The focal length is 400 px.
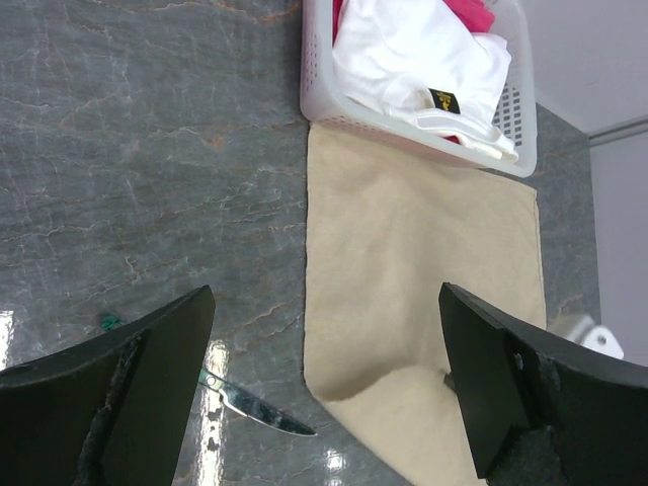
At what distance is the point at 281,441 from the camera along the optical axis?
1.270ft

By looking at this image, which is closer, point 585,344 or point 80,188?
point 585,344

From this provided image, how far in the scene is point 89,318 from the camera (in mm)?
307

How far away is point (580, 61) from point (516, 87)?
0.231 m

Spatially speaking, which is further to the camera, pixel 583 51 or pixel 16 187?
pixel 583 51

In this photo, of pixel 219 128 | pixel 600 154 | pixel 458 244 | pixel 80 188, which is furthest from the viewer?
pixel 600 154

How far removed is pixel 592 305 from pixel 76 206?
0.910 metres

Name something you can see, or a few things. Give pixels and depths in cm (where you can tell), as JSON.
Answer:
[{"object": "knife", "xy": [253, 407], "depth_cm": 37.3}, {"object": "basket", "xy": [314, 91]}]

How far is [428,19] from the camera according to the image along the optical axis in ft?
1.502

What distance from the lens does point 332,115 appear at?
396mm

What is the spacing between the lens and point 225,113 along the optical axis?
15.41 inches

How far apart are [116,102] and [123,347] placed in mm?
317

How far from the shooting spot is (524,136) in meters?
0.527

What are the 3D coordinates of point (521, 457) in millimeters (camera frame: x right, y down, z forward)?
(42, 47, 86)

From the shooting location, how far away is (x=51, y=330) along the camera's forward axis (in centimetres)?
29.2

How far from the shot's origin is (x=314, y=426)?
410 mm

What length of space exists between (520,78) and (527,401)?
570 mm

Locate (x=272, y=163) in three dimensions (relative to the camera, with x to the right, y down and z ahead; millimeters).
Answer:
(-59, -85, 416)
